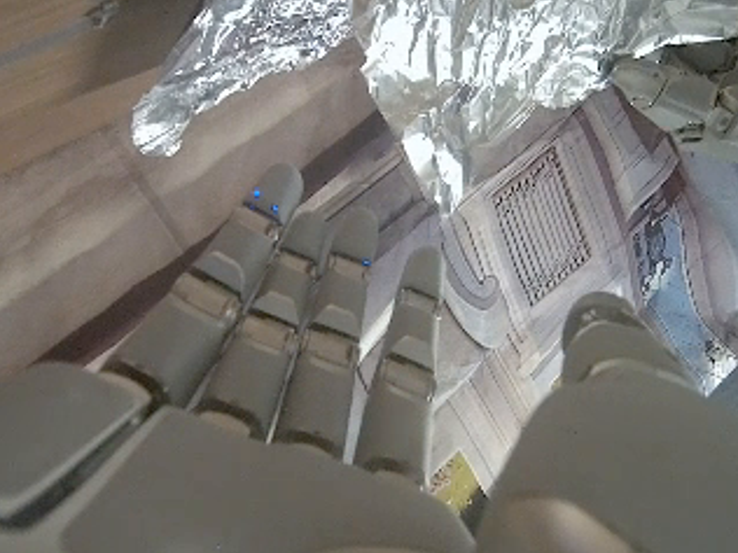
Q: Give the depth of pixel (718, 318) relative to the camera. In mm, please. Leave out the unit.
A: 1050
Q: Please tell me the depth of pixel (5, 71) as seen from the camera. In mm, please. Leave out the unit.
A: 316
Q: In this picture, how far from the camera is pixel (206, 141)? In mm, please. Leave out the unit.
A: 611
